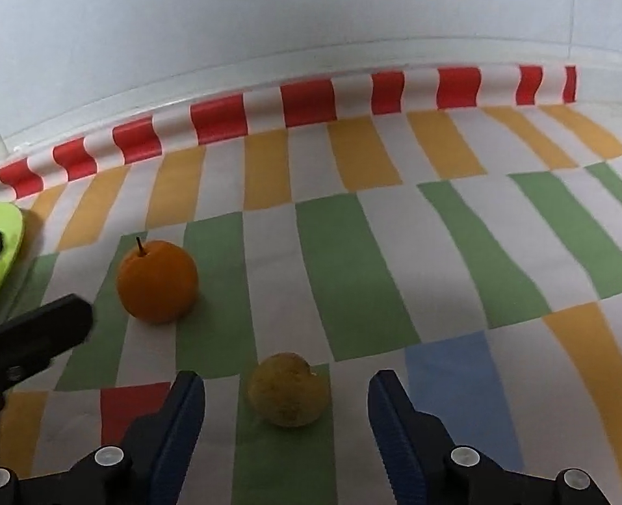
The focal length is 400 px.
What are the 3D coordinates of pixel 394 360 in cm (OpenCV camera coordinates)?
(3.4, 4.4, 15.8)

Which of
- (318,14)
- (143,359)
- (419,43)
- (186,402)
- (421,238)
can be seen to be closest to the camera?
(186,402)

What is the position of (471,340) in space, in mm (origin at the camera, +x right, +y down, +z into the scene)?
(70, 37, 160)

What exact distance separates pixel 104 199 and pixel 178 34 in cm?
14.7

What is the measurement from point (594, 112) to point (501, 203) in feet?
0.71

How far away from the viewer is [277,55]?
1.000 feet

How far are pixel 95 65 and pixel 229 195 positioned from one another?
17.9 cm

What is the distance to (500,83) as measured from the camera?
0.31 meters

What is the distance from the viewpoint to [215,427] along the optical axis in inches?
5.63

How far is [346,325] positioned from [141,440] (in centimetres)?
11.2

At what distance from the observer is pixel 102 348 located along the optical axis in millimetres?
178

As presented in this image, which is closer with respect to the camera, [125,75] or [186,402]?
[186,402]

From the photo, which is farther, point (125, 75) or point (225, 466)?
point (125, 75)

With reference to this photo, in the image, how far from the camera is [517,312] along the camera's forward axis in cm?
16.6

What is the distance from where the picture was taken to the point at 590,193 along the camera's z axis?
0.22 metres

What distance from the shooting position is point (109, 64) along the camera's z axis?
28.3cm

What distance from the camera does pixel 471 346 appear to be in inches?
6.19

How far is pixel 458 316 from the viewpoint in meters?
0.17

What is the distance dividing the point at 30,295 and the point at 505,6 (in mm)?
450

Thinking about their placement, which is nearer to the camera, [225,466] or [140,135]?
[225,466]

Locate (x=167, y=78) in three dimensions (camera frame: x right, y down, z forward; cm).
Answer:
(-12.0, -14.9, 30.3)

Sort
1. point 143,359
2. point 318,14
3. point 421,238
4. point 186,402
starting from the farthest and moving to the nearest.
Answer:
point 318,14 > point 421,238 > point 143,359 > point 186,402

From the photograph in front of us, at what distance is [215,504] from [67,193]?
0.30m
